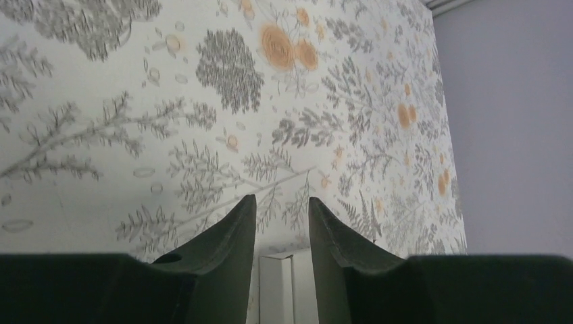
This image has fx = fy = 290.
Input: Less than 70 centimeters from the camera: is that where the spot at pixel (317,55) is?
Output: Yes
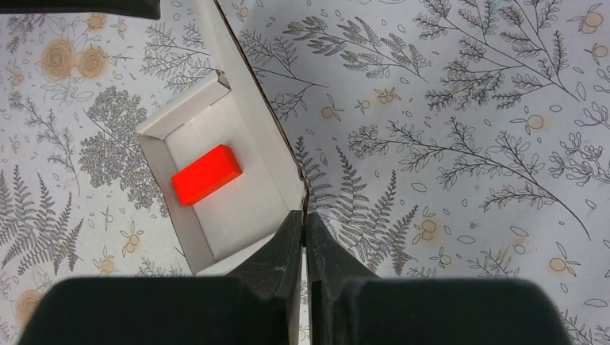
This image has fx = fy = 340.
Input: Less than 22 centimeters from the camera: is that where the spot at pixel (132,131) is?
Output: No
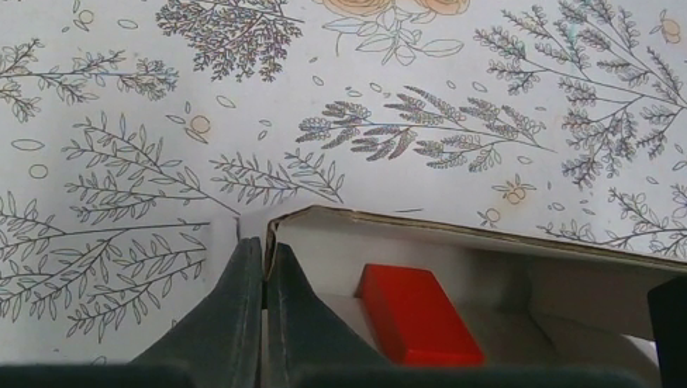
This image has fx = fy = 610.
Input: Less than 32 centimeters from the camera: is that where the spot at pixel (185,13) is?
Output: Yes
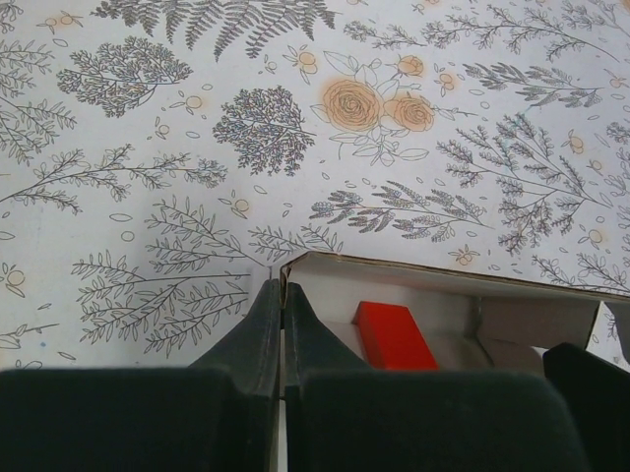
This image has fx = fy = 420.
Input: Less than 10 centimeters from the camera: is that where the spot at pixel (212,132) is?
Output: No
